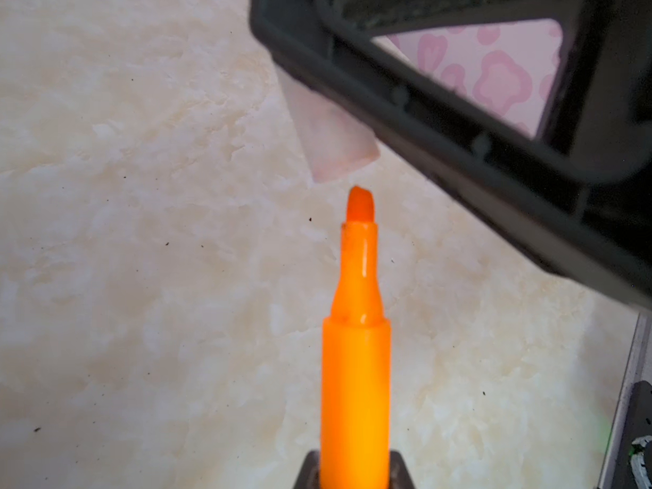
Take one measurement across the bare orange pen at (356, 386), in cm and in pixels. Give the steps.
Physical span ≈ 1.3 cm
Edge pixels: (322, 386), (389, 387)
Span in pixels = √((389 − 322)² + (387 − 386)²) = 67 px
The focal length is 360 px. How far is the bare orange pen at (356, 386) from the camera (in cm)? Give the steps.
Depth = focal length × physical span / span in pixels = 360 × 1.3 / 67 = 7.0 cm
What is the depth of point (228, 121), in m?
0.355
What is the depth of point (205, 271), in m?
0.270
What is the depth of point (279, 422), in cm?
23.9
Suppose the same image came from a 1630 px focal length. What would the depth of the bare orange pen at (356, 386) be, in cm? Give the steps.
Depth = focal length × physical span / span in pixels = 1630 × 1.3 / 67 = 31.6 cm
